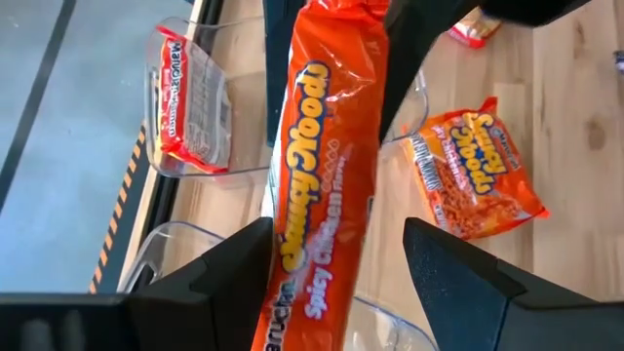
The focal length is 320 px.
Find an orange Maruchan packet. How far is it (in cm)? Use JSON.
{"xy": [480, 195], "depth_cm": 31.2}
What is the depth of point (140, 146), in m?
1.317
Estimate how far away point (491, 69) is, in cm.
37.9
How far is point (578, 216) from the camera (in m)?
0.329
